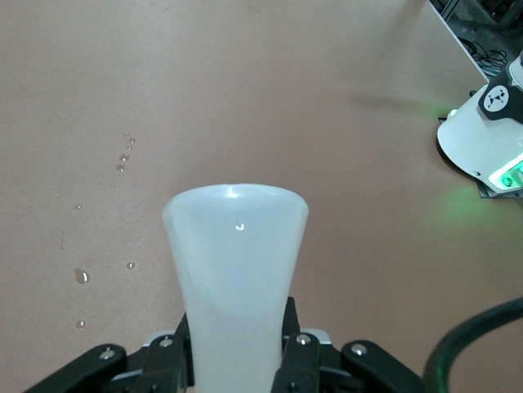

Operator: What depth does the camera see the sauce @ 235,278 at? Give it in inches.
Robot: 4.8
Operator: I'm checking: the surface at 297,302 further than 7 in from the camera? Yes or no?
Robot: yes
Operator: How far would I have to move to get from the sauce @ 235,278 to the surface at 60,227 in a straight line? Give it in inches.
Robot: 12.6
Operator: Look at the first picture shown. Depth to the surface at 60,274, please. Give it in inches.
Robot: 12.9
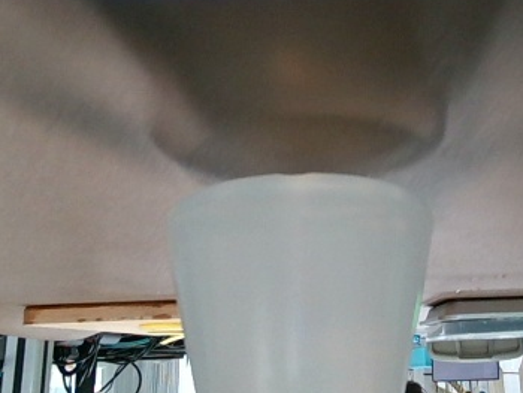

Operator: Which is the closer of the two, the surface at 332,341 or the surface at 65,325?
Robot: surface at 332,341
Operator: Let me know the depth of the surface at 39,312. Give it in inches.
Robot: 21.8
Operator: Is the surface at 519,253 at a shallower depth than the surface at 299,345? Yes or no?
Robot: no
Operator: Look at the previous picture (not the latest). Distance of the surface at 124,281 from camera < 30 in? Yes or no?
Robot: yes
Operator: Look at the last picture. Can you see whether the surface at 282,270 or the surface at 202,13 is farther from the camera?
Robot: surface at 282,270
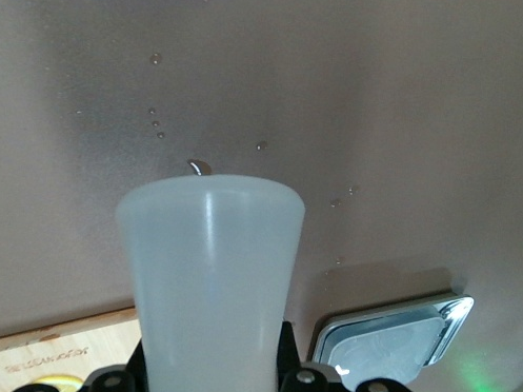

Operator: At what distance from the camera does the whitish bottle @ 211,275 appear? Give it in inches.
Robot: 4.6
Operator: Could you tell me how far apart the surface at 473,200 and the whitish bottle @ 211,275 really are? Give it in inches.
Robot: 15.0
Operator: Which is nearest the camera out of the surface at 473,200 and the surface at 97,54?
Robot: surface at 97,54
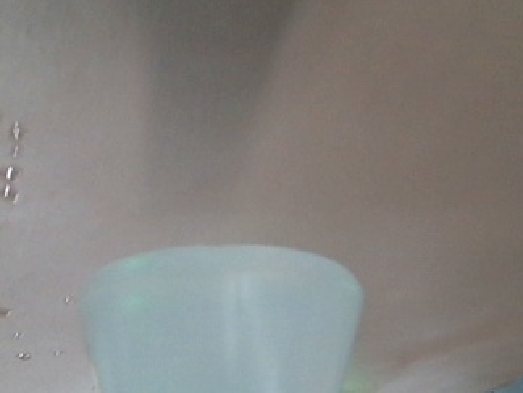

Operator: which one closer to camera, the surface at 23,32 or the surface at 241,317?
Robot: surface at 241,317
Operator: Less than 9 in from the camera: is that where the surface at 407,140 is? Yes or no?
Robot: no
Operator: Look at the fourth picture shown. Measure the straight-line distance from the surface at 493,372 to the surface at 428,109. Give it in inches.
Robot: 30.6
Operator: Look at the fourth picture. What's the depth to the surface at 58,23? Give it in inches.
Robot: 9.8
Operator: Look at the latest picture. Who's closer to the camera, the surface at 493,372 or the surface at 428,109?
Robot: surface at 428,109
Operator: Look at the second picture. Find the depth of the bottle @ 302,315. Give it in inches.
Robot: 4.8
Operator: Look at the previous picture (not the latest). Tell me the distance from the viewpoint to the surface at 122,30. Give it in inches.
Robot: 9.1
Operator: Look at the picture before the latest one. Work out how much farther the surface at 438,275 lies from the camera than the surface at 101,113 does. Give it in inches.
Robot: 9.1
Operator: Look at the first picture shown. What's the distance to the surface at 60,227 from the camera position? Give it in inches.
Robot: 14.0
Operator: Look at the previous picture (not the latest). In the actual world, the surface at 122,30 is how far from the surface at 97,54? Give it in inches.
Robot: 0.8
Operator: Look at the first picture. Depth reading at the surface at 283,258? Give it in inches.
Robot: 5.1
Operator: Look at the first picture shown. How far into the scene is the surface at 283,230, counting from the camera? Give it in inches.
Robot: 5.5
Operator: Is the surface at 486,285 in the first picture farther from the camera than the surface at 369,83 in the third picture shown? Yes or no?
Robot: yes
